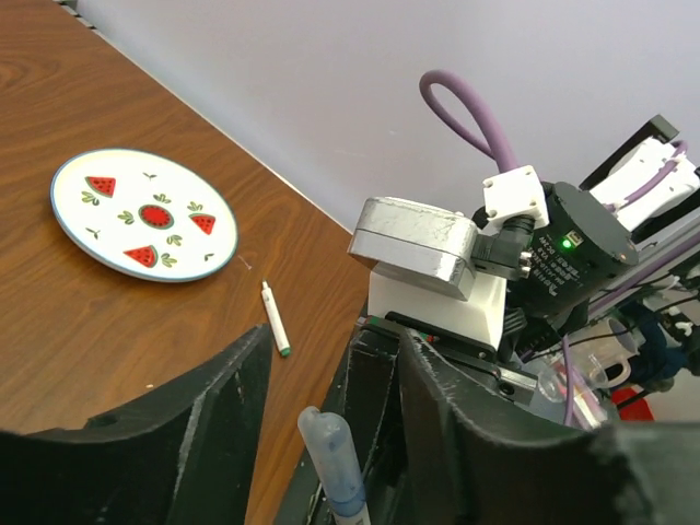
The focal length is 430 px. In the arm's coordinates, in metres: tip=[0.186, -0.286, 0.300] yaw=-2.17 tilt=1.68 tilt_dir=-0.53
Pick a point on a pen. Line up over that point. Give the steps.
Pen: at (270, 306)
Spot straight below the gripper: below the image
Offset right in the image: about 0.067 m
Offset up in the image: about 0.273 m
Image right, in the arm's axes = (cos(yaw), sin(yaw)) = (cos(-2.17), sin(-2.17)) = (-0.564, -0.826)
Image up, in the arm's axes = (-sin(yaw), cos(yaw)) = (0.826, -0.564)
Move = offset right * image right + offset up * image up = 0.067 * (-0.564, -0.826) + 0.273 * (0.826, -0.564) = (0.188, -0.209) m
Goal = tip + move = (0.186, -0.286) + (0.188, -0.209) = (0.374, -0.495) m
Length of the move = sqrt(0.188^2 + (-0.209)^2) = 0.281 m
Already lined up (within 0.02 m)? 0.281 >= 0.02, so no
